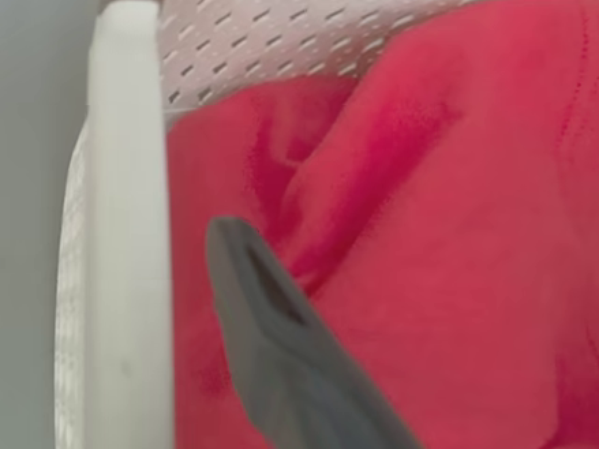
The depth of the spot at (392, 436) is 2.8 inches.
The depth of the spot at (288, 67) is 8.9 inches.
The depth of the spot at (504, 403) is 7.4 inches.
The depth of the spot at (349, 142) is 7.9 inches.
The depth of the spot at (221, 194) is 8.1 inches.
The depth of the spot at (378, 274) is 7.3 inches.
